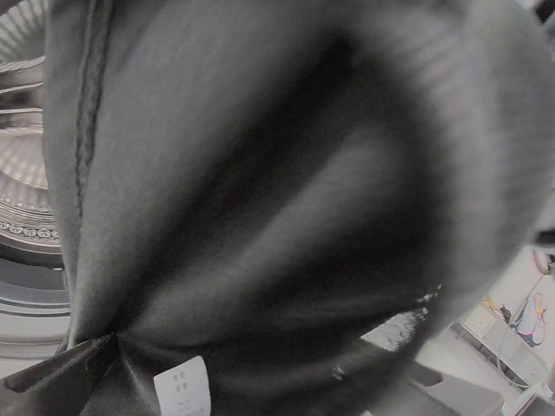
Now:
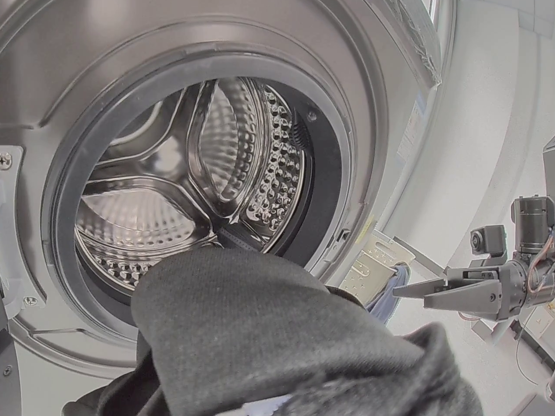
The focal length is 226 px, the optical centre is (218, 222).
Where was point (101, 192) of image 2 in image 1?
out of view
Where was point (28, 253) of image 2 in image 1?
moved
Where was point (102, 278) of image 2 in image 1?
out of view
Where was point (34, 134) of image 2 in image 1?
moved
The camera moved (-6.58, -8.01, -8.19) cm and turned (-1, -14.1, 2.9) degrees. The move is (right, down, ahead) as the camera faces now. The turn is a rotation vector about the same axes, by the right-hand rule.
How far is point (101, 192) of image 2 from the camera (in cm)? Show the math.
Same point in image 1: out of view, so can't triangulate
Depth by eye ≈ 40.7 cm
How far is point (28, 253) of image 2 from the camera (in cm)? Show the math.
Same point in image 1: it moved, so can't triangulate
Depth by eye ≈ 12.5 cm
